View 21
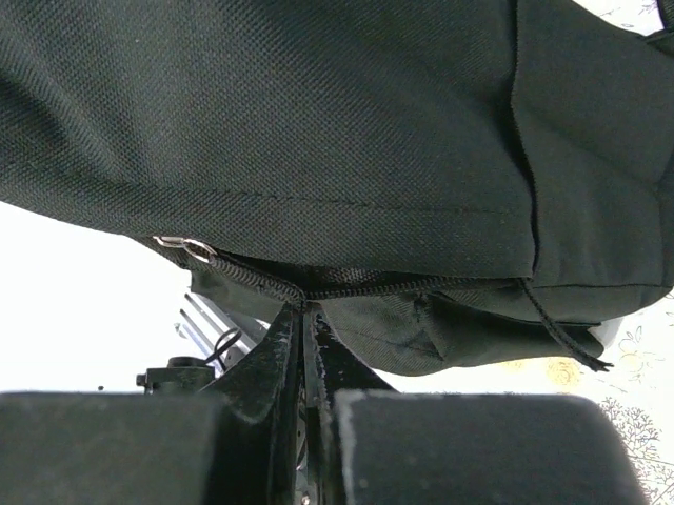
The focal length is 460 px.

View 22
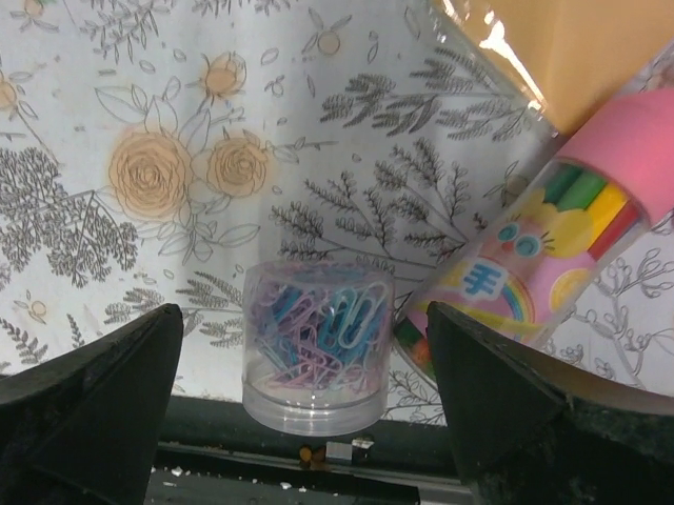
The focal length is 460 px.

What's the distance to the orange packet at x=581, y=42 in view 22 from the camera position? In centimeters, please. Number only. 18.7
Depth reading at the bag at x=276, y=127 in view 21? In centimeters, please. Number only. 10.7
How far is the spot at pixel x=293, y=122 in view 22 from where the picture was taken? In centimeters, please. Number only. 19.7
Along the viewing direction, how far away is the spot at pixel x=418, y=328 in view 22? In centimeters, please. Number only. 17.1
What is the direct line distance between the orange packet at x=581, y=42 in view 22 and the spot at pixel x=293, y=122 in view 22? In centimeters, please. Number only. 11.9
